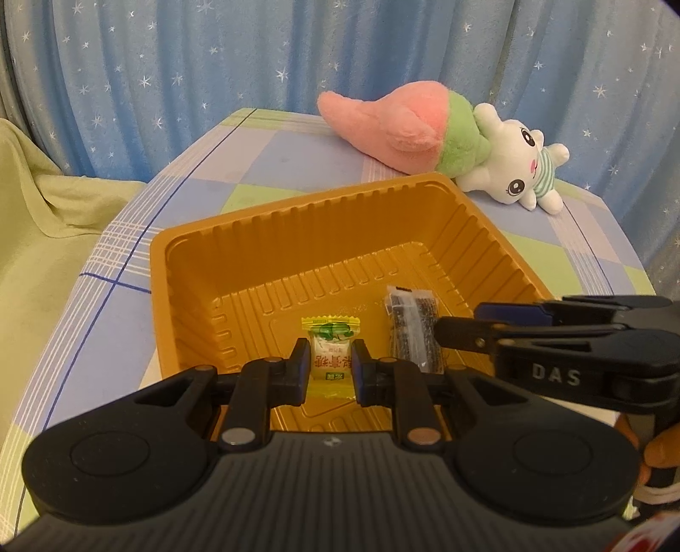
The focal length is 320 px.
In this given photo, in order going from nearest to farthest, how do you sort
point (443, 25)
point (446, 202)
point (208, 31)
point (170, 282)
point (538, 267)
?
point (170, 282)
point (446, 202)
point (538, 267)
point (443, 25)
point (208, 31)

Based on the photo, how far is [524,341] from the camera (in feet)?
0.396

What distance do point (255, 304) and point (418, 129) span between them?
0.794 feet

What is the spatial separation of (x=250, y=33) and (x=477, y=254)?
1.884ft

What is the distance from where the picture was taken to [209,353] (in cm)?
21.4

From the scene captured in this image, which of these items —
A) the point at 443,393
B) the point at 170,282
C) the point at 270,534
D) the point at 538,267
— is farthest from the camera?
the point at 538,267

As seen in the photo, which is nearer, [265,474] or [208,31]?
[265,474]

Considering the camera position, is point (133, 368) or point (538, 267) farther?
point (538, 267)

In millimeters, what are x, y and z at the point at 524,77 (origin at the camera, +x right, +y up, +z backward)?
(369, 371, -443)

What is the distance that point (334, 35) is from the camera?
470 mm

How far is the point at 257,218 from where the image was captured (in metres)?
0.237

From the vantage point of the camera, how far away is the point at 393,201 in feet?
0.923

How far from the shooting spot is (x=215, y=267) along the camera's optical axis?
24.4cm

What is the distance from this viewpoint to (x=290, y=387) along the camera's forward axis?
0.310 feet

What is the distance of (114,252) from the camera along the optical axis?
0.925 ft

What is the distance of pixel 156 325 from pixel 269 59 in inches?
22.26

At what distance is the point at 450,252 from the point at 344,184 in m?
0.167

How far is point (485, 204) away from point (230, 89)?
0.554 m

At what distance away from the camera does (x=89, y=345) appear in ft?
0.701

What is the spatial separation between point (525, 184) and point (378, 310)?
0.289 metres

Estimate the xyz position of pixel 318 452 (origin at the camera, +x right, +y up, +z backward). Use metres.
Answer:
(-0.003, -0.037, -0.056)

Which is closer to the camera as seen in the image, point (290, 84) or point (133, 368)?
point (133, 368)

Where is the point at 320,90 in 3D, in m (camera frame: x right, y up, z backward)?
(-0.024, 0.356, -0.559)
